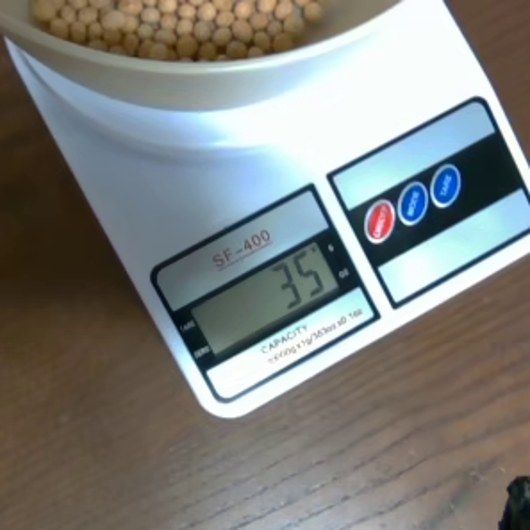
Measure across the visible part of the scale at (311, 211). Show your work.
True size ~ 15.2 cm
Edge pixels: (110, 238), (466, 44)
Size in pixels = sqrt((466 - 110)**2 + (238 - 44)**2) = 405 px
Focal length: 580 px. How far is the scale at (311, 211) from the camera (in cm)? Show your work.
Distance = focal length * true size / size in pixels = 580 * 15.2 / 405 = 21.8 cm
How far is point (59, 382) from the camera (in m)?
0.215
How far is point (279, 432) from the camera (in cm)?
22.1
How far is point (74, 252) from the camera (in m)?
0.215
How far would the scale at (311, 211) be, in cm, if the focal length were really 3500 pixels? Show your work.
Distance = focal length * true size / size in pixels = 3500 * 15.2 / 405 = 131.4 cm
